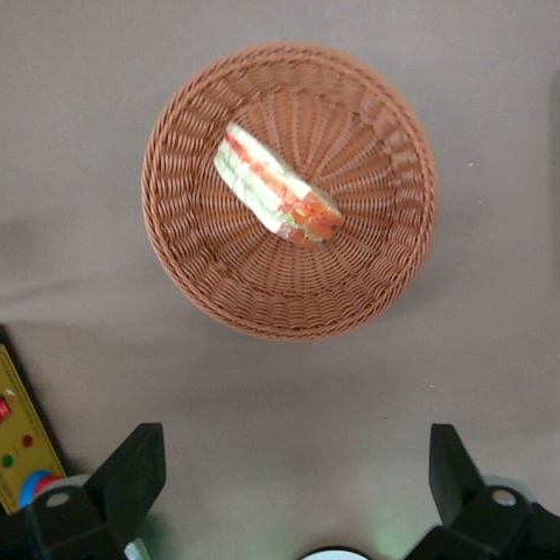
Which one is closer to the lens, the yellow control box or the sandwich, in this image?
The sandwich
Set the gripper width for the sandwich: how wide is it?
0.050 metres
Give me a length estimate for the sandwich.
0.148 metres
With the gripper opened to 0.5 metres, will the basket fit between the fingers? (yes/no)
Yes
